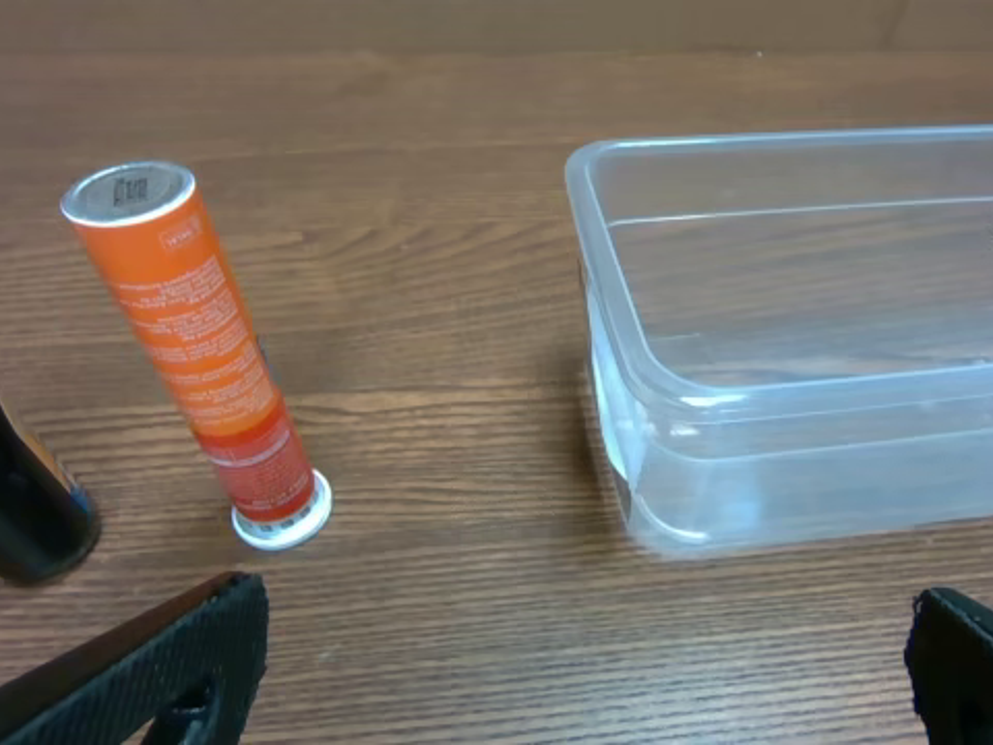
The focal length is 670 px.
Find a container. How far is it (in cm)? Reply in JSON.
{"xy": [903, 352], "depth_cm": 32.4}
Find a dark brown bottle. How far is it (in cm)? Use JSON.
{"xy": [7, 503], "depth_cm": 20.1}
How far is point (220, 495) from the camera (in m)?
0.252
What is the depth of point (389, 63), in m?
0.522
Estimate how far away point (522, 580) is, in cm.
23.5
